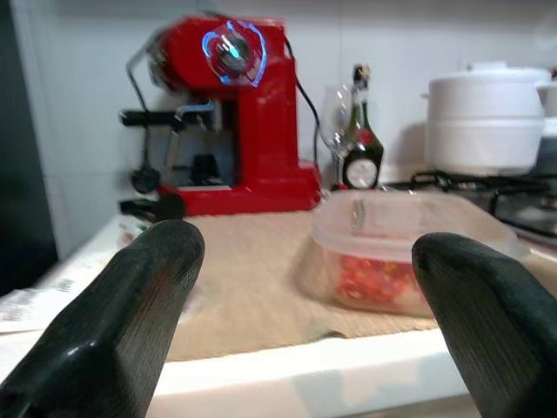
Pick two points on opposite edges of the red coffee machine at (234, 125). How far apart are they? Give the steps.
Real size ~ 27.6 cm
Endpoints: (227, 18), (240, 211)
Size in pixels = sqrt((240 - 227)**2 + (211 - 18)**2) = 193 px
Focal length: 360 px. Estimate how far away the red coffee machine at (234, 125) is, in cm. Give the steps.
Distance = focal length * real size / size in pixels = 360 * 27.6 / 193 = 51.5 cm
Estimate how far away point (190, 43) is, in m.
0.494
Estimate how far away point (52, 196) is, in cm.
69.7
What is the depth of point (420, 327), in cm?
23.7
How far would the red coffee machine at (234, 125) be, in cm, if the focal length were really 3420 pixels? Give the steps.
Distance = focal length * real size / size in pixels = 3420 * 27.6 / 193 = 489.1 cm
